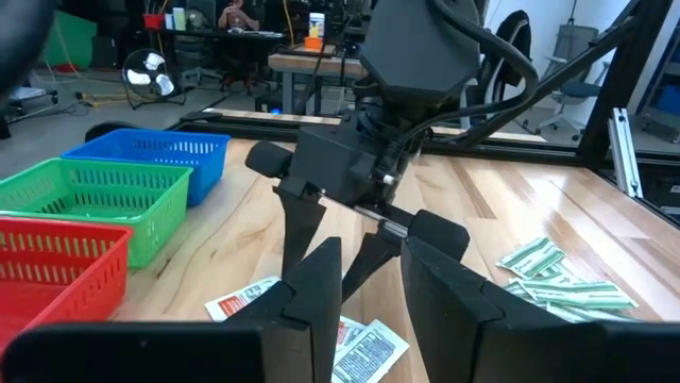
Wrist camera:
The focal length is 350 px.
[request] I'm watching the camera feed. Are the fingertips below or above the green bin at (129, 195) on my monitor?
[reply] Below.
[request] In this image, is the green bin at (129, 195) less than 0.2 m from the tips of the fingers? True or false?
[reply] False.
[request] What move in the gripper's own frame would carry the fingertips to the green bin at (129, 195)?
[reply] Left: 0.243 m, then down: 0.072 m, then forward: 0.251 m.
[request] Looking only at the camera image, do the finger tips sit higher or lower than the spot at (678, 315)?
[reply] Higher.
